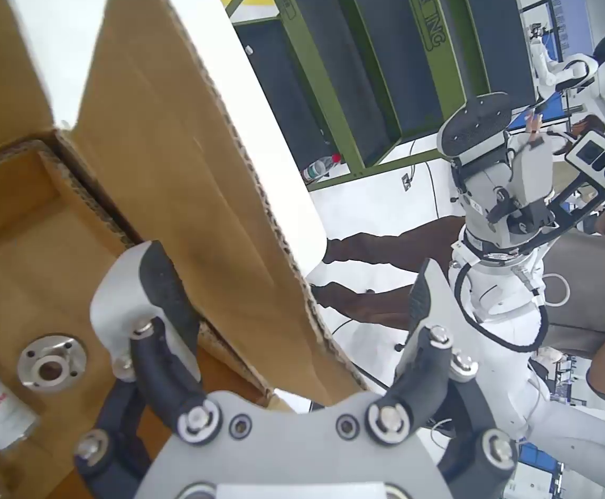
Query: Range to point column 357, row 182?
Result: about 1574 millimetres
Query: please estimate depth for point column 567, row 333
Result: about 552 millimetres
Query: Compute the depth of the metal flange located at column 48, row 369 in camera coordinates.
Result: about 214 millimetres
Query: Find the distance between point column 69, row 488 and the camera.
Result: about 206 millimetres
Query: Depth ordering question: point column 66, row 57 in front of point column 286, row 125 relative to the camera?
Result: yes
